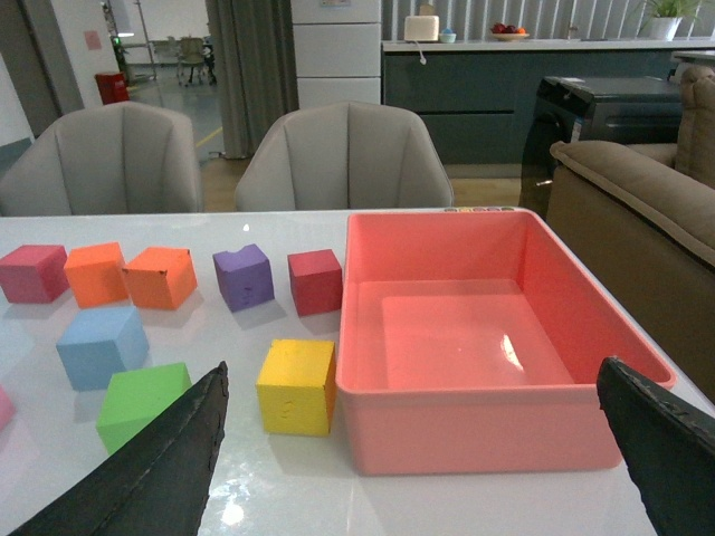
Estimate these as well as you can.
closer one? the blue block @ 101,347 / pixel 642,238 the blue block @ 101,347
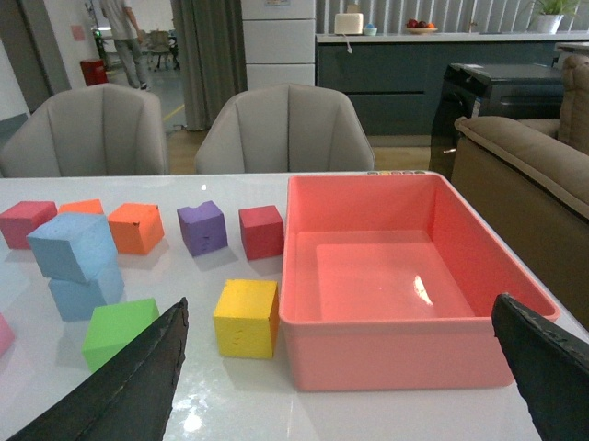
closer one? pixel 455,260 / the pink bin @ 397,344 the pink bin @ 397,344
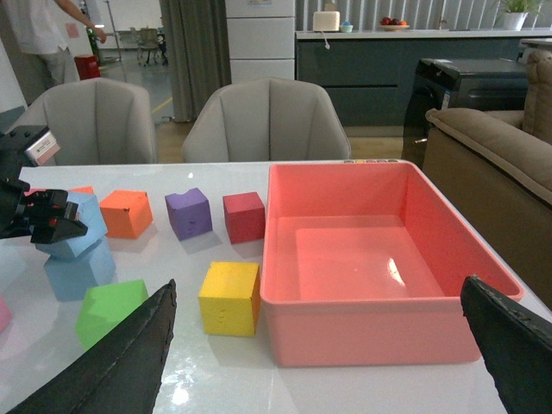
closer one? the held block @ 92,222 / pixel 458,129 the held block @ 92,222
